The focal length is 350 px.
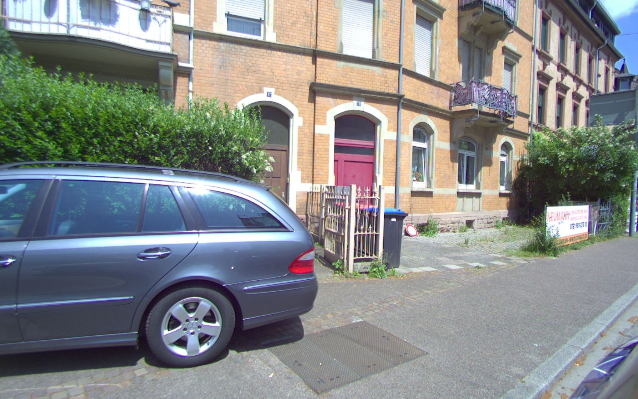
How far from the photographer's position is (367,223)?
593 centimetres

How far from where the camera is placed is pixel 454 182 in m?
12.4

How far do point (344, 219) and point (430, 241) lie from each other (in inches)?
176

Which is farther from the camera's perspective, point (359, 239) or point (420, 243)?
point (420, 243)

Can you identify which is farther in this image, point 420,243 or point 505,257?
point 420,243

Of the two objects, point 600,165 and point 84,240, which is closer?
point 84,240

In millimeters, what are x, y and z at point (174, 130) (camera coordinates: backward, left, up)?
(-4499, 1830, 848)

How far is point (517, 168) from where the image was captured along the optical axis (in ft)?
50.8

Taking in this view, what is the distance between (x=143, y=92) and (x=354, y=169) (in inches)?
238

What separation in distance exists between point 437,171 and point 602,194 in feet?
22.2

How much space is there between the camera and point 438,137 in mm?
11612

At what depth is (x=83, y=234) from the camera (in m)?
2.55

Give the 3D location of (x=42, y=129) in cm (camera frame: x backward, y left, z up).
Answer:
(-395, 309, 75)

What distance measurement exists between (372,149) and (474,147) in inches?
229

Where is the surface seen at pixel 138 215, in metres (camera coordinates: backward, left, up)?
(-2.75, 1.39, -0.12)

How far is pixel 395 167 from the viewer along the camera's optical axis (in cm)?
1015

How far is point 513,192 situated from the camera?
1530cm

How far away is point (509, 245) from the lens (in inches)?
376

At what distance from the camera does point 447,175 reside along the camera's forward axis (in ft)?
39.7

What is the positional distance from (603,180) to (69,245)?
1621cm

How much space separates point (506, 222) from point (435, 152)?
212 inches

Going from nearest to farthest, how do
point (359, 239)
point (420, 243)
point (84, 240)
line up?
point (84, 240)
point (359, 239)
point (420, 243)

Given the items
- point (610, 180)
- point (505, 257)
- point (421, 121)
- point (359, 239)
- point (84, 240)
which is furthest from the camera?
point (610, 180)
